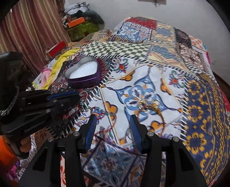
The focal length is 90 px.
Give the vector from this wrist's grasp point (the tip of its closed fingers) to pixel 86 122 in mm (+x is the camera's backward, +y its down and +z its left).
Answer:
(-27, 14, 48)

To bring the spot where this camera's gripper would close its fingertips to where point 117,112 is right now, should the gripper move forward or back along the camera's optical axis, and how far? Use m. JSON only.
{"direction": "forward", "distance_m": 0.035}

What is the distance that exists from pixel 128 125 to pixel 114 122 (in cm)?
2.5

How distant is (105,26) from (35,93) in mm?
1785

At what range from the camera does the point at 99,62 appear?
0.847ft

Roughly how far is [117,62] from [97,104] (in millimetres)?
124

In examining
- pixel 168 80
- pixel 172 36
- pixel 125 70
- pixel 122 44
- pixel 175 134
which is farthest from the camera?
pixel 172 36

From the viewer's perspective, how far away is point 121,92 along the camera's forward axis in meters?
0.190

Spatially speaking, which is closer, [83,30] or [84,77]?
[84,77]

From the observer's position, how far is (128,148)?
124 mm

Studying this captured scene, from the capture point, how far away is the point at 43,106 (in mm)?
96

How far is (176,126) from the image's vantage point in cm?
12.2

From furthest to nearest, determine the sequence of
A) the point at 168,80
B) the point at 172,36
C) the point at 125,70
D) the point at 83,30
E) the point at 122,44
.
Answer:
the point at 83,30 → the point at 172,36 → the point at 122,44 → the point at 125,70 → the point at 168,80

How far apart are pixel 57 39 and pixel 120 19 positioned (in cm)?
121.8

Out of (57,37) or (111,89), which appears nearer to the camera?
(111,89)

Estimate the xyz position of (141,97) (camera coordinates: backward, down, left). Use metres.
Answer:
(-0.179, 0.006, -0.060)

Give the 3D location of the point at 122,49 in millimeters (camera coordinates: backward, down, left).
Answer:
(-250, -143, -31)

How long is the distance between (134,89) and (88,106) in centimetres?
10.5

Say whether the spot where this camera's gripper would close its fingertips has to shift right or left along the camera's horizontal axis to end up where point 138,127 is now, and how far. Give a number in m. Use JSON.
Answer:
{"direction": "right", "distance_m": 0.026}

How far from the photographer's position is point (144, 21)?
18.46 inches

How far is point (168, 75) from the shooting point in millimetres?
173

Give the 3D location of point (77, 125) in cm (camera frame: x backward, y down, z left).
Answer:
(-15.5, 5.8, 6.6)

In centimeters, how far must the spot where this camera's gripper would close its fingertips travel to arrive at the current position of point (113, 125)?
2.7

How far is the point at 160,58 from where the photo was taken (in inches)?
8.30

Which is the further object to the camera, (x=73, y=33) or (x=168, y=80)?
(x=73, y=33)

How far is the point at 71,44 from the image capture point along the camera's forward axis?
0.801 meters

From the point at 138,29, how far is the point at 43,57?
63.91 inches
